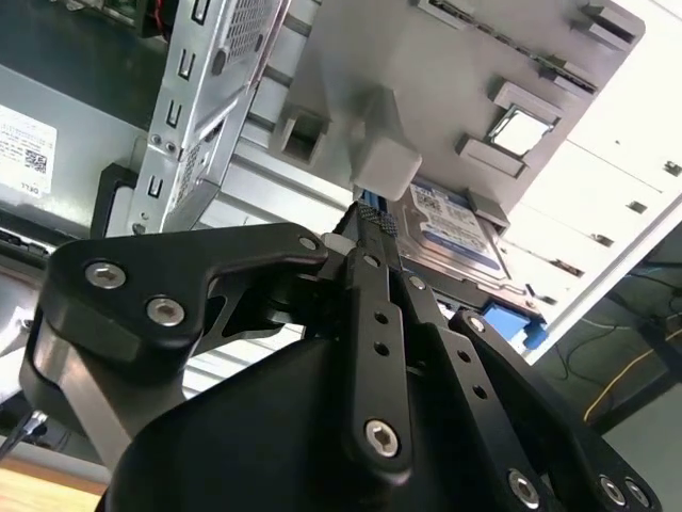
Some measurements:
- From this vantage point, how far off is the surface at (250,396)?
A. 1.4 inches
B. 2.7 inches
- B. 2.7 inches
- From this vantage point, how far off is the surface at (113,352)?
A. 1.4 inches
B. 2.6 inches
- B. 2.6 inches
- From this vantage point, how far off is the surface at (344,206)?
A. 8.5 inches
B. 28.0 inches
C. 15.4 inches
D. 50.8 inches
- C. 15.4 inches
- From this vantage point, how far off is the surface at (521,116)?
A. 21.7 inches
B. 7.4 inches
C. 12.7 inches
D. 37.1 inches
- C. 12.7 inches
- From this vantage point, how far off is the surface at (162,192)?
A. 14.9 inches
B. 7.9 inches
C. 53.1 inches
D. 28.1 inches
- B. 7.9 inches
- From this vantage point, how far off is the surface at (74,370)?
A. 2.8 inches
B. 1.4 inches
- A. 2.8 inches
